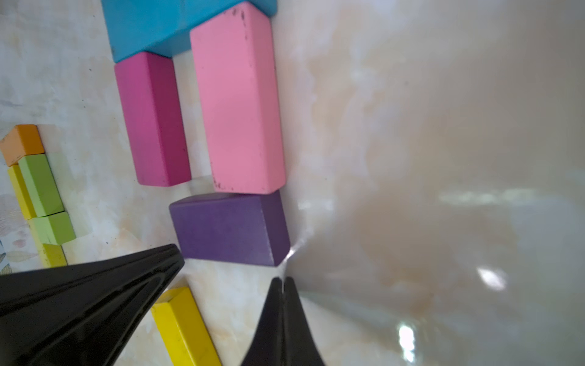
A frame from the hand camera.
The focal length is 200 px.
The distance from the camera to pixel x=354, y=132 comes out to 7.2 centimeters.
From where the picture was taken, pixel x=44, y=59 is about 17.5 centimeters away.
Going straight from pixel x=226, y=318 to the teal block @ x=151, y=28 covers 14.8 centimeters.
The teal block @ x=151, y=28 is at a depth of 8.8 centimeters.
Behind pixel x=142, y=47, at a greater camera distance, sits pixel x=226, y=318, by 3.4 centimeters.
The distance of pixel x=69, y=110 from pixel x=142, y=47 is about 14.2 centimeters.
When pixel x=319, y=171 and pixel x=69, y=110 are compared by distance to the camera, the closer is pixel x=319, y=171.
